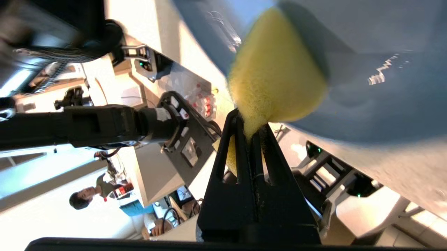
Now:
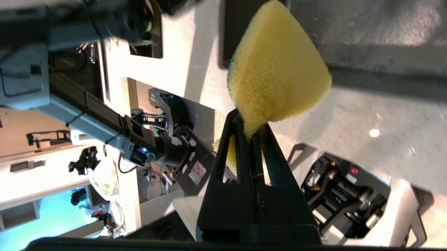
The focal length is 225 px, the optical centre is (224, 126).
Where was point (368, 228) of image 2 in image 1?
[373, 188]
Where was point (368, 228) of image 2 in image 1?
[374, 187]
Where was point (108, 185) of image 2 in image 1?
hidden
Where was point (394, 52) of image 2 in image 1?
out of view
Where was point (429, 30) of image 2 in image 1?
out of view
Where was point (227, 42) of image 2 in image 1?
out of view
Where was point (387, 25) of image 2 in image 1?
out of view
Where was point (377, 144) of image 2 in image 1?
out of view
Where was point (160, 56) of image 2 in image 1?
out of view
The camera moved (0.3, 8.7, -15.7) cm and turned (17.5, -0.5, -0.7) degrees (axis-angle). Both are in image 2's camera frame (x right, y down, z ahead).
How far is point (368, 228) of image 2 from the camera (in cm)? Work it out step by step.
In image 1: (374, 187)
Lens distortion: small
With the camera's turn undone = (374, 187) rotated by (-17.5, 0.5, 0.7) degrees = (398, 273)
Shift in y = 273 - 228 = 45 px
Pixels from centre = 273 - 126 = 147 px
Depth = (focal length · move down - pixels from centre · move ahead) / shift = (225 · 8.7 - 147 · (-15.7)) / 45 = (1957.5 - (-2307.9)) / 45 = 4265.4 / 45 = 94.8 cm
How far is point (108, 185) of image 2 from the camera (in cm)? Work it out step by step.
In image 1: hidden, so can't triangulate
Estimated depth ≈ 159.3 cm
